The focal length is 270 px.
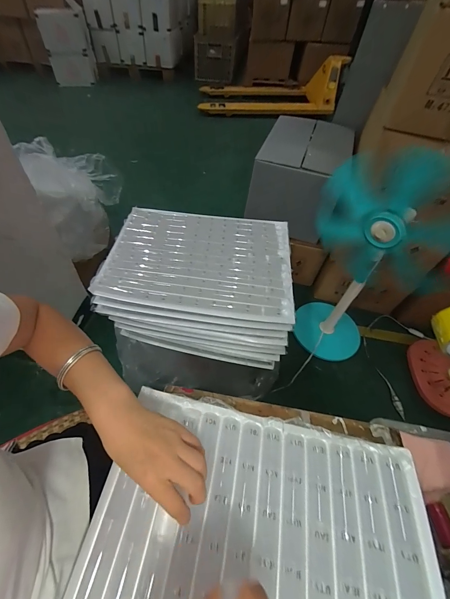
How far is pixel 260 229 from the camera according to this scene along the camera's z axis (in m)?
0.772

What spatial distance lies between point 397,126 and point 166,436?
3.262 feet

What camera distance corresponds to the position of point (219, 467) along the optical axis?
33.4 centimetres

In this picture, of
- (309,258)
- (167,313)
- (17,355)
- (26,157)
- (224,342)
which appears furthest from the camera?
(309,258)

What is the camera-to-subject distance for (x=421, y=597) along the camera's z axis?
0.917 feet

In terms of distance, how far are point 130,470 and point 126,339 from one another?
1.901ft

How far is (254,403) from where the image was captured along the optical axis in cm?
42.7

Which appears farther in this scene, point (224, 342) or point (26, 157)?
point (26, 157)

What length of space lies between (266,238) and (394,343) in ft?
2.783

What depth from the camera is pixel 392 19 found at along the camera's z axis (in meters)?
0.976

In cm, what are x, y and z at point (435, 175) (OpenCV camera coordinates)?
(62.4, -37.7, 86.5)

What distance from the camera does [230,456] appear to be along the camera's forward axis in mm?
340

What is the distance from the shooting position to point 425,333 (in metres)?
1.266

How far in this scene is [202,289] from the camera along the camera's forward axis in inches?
24.80

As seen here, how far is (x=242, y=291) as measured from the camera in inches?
25.35

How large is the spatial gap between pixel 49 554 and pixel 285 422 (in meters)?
0.296

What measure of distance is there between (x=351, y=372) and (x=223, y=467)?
0.961 m

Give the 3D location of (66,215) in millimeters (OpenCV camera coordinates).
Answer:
(-563, -299, 898)

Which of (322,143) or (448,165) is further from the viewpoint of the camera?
(322,143)

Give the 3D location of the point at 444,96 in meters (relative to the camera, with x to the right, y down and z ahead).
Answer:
(0.554, -0.523, 0.724)

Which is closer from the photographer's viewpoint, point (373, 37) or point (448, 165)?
point (448, 165)

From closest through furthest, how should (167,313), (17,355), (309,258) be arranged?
(167,313), (17,355), (309,258)

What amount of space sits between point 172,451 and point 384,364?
1.141 metres
